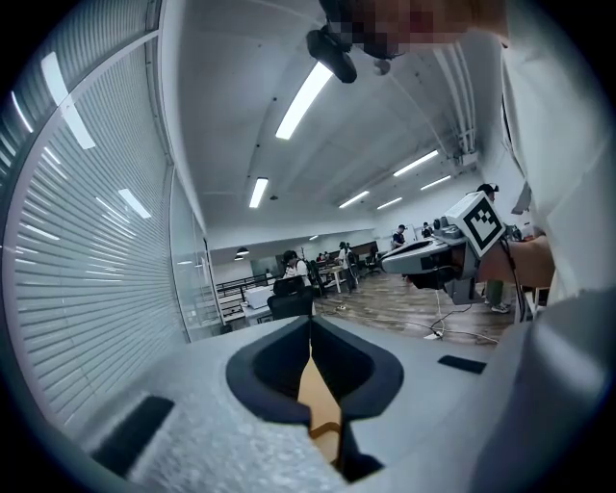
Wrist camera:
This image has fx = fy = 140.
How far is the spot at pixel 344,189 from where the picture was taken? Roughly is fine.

5.39 metres

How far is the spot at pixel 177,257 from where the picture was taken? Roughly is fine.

1.03 metres

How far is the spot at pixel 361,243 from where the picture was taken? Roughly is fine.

6.55 metres

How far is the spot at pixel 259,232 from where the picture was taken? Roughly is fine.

4.64 metres

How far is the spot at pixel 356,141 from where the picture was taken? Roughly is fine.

3.00 metres

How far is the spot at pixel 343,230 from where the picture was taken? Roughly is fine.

6.21 metres

